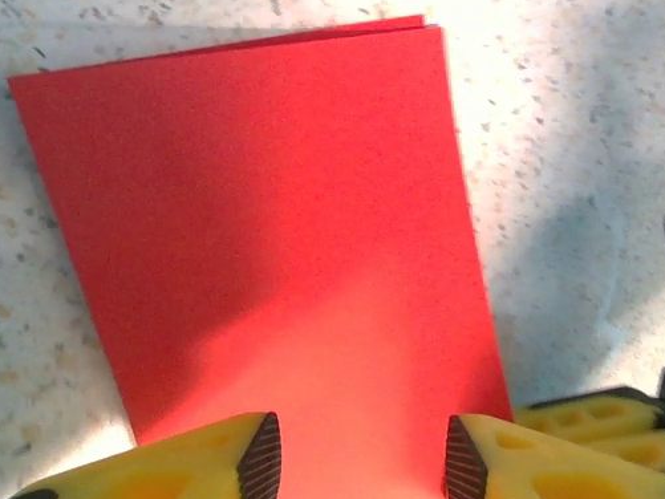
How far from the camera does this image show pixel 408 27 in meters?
0.125

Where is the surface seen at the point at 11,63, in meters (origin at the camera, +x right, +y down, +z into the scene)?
(-0.050, -0.029, 0.081)

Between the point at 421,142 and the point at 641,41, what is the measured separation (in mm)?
132

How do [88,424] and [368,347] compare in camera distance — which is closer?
[88,424]

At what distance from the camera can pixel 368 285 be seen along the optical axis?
0.418ft

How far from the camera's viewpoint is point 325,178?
115 mm

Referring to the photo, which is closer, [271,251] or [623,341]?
[271,251]

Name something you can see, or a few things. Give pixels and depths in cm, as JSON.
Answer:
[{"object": "paper", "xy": [263, 197], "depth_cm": 10.7}]

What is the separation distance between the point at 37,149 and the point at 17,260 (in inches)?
0.74

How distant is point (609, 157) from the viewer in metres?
0.197

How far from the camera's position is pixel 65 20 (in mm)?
84

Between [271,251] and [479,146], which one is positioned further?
[479,146]

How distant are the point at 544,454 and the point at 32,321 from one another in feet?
0.277

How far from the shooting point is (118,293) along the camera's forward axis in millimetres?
93

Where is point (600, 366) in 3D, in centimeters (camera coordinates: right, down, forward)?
(12.0, 5.3, 22.6)

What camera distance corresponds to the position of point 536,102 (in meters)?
0.163

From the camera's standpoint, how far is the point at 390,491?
0.144 meters
